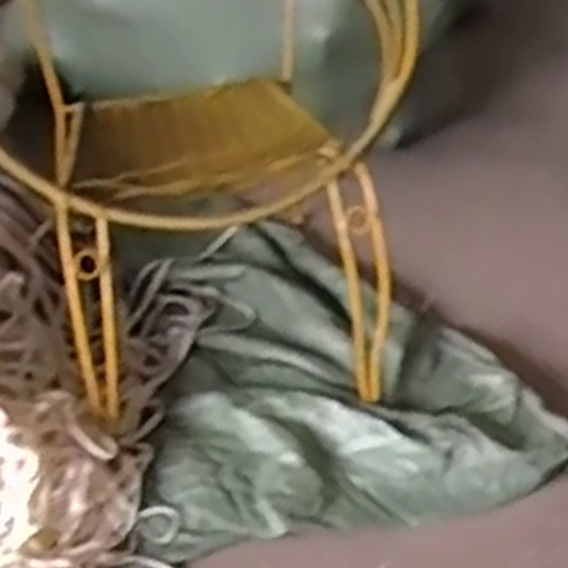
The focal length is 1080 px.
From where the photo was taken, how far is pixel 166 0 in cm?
144.2

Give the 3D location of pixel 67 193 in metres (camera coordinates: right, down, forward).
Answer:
(-0.210, -0.088, 1.048)

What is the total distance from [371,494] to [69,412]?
13.82 inches

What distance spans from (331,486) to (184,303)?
1.090ft

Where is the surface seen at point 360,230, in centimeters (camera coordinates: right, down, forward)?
(8.0, -5.6, 113.4)

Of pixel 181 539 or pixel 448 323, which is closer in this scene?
pixel 181 539

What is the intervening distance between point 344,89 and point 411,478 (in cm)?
60.2

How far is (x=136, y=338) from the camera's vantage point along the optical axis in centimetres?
133.0

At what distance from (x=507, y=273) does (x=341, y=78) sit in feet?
1.184

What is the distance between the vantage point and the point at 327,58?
1.481m

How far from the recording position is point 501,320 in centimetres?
135.9

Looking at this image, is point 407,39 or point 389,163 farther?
point 389,163

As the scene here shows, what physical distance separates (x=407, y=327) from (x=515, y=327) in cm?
14.2

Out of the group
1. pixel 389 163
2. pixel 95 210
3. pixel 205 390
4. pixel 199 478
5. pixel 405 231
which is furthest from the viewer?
pixel 389 163

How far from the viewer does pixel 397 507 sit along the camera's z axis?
1206 millimetres

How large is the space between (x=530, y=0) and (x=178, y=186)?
1.133 m

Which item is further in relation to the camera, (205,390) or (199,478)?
(205,390)

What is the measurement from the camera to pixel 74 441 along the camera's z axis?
3.638ft

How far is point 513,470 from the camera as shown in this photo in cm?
116.2

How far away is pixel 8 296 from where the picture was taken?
3.738 ft

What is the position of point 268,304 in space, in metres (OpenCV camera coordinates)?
(-0.019, 0.026, 1.376)

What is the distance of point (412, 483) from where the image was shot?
3.911 ft

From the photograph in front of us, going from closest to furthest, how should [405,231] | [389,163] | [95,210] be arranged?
[95,210] → [405,231] → [389,163]
